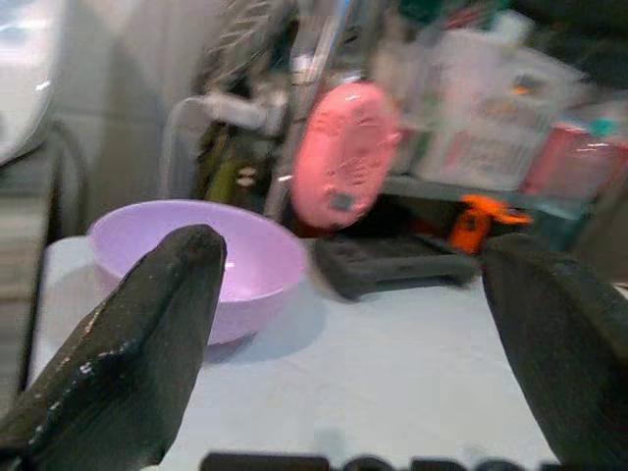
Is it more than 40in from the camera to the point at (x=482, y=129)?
No.
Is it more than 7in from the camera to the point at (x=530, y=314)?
No.
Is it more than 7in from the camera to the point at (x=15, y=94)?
Yes.
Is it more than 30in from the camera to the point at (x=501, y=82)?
No.
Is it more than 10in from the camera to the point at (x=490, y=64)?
Yes.
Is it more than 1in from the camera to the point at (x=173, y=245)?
Yes.
